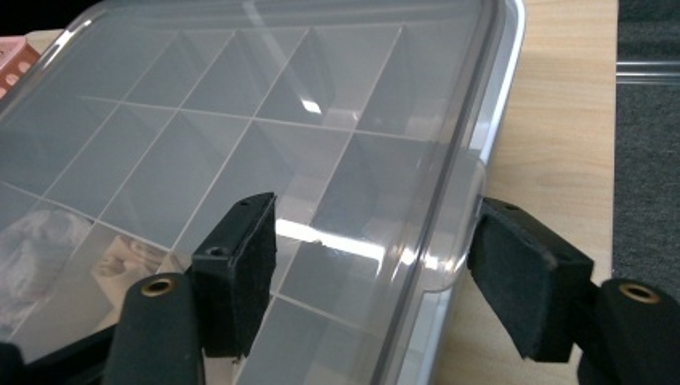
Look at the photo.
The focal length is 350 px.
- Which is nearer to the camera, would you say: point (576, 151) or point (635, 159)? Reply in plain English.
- Point (576, 151) is in front.
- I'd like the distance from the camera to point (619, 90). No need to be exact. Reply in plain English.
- The depth is 960 mm.
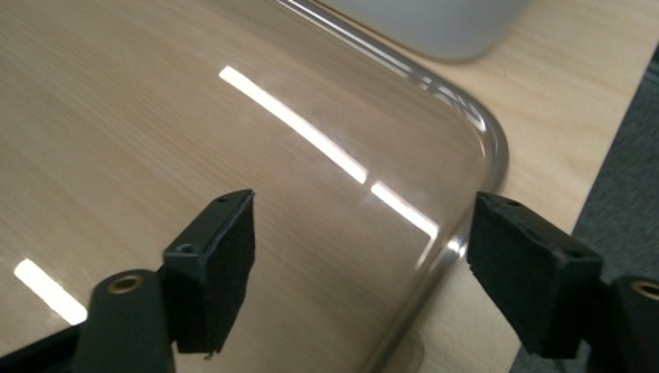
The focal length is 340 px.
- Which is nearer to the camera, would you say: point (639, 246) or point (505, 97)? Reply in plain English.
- Point (505, 97) is in front.
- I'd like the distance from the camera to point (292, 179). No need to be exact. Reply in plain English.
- The depth is 147 mm.
